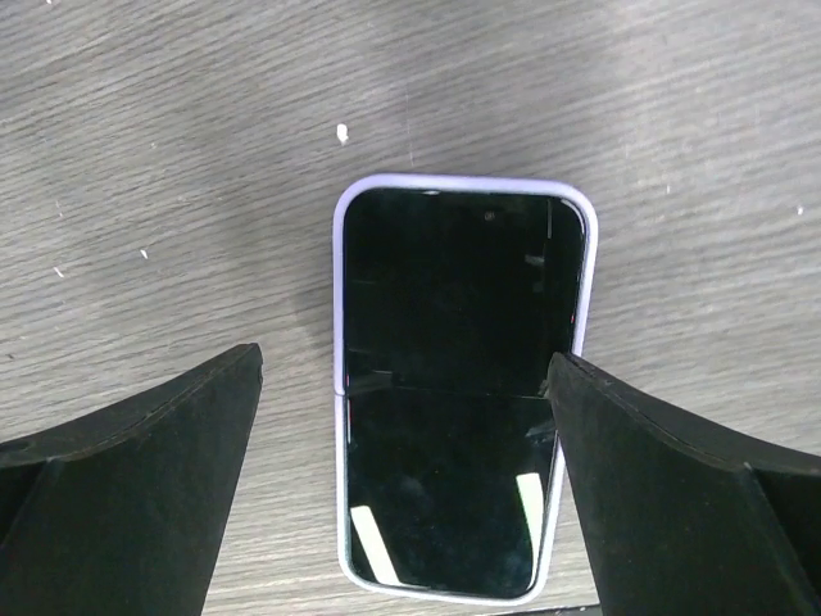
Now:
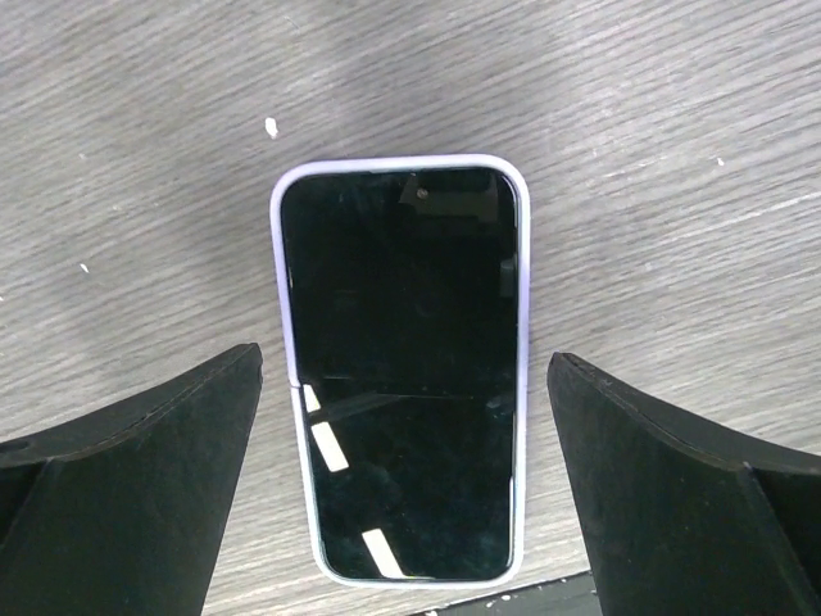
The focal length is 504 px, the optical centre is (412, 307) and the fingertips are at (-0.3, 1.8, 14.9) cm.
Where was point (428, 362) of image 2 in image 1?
[475, 381]
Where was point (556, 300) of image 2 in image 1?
[610, 333]
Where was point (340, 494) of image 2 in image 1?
[371, 500]
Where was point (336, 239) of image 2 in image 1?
[398, 251]
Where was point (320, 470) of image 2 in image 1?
[354, 474]
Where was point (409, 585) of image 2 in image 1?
[427, 595]
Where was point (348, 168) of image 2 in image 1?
[419, 184]
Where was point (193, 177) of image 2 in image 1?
[259, 176]
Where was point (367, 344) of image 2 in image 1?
[415, 357]
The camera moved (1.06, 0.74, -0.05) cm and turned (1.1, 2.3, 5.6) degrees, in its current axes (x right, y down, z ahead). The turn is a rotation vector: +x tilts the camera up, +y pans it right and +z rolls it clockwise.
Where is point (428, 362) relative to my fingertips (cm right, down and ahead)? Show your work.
Match in image 1: (475, 381)
Lens distortion: small
Without the rotation = (475, 381) rotated by (-1.1, -2.3, -5.6) degrees = (462, 385)
Parallax in x = 462 - 428 = 34 px
Pixels from centre = 462 - 412 = 50 px
Depth = (focal length · move right - pixels from centre · move ahead) / parallax = (504 · 1.06 - 50 · (-0.05)) / 34 = (534.24 - (-2.5)) / 34 = 536.74 / 34 = 15.8 cm
Right of the camera = (x - centre x) · depth / focal length = (428 - 412) · 15.8 / 504 = 0.5 cm
Down from the camera = (y - centre y) · depth / focal length = (362 - 307) · 15.8 / 504 = 1.7 cm
From the fingertips = (right, down, depth) - fingertips = (0.5, 1.7, 15.8) - (-0.3, 1.8, 14.9) = (0.8, -0.1, 0.9) cm
Is that point where the fingertips would close? maybe
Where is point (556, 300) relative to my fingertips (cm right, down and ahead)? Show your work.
Match in image 1: (610, 333)
Lens distortion: small
Without the rotation = (610, 333) rotated by (-1.1, -2.3, -5.6) degrees = (589, 324)
Parallax in x = 589 - 556 = 33 px
Pixels from centre = 589 - 412 = 177 px
Depth = (focal length · move right - pixels from centre · move ahead) / parallax = (504 · 1.06 - 177 · (-0.05)) / 33 = (534.24 - (-8.85)) / 33 = 543.09 / 33 = 16.5 cm
Right of the camera = (x - centre x) · depth / focal length = (556 - 412) · 16.5 / 504 = 4.7 cm
Down from the camera = (y - centre y) · depth / focal length = (300 - 307) · 16.5 / 504 = -0.2 cm
From the fingertips = (right, down, depth) - fingertips = (4.7, -0.2, 16.5) - (-0.3, 1.8, 14.9) = (5.0, -2.0, 1.6) cm
Is that point where the fingertips would close? no
